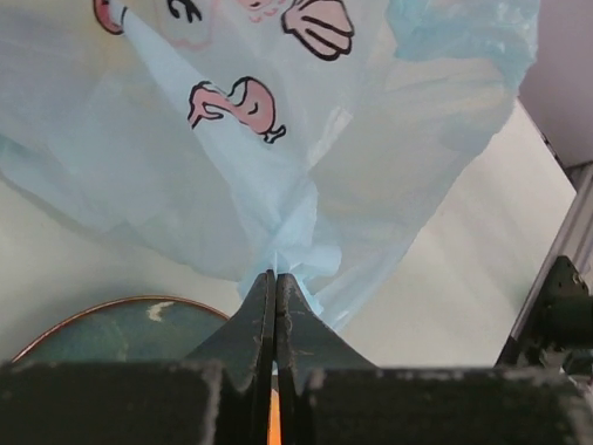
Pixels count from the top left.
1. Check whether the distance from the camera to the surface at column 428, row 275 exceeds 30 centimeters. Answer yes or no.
Yes.
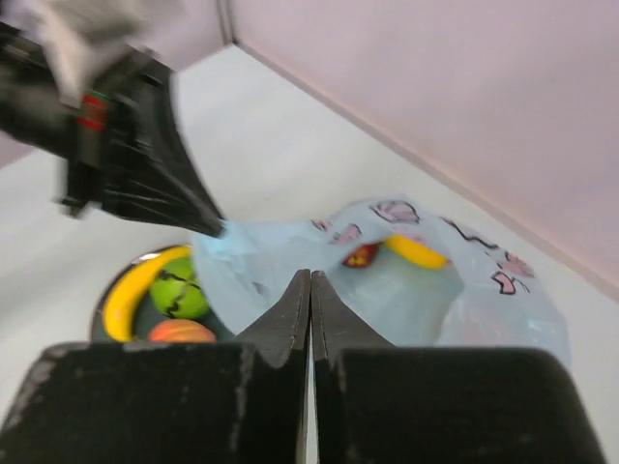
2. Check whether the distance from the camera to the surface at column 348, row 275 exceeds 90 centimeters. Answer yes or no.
No.
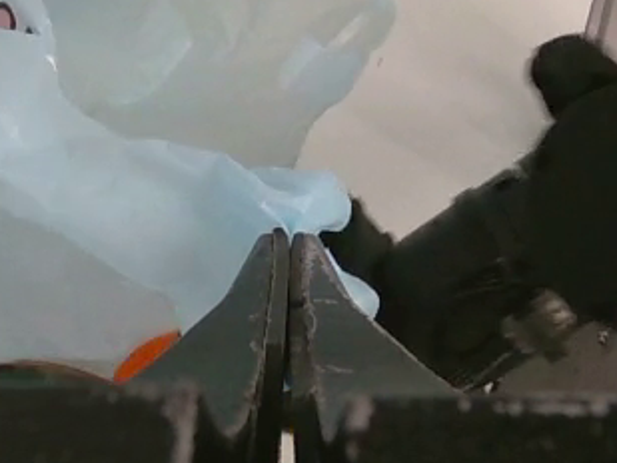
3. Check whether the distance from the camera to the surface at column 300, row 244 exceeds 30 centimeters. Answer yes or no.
No.
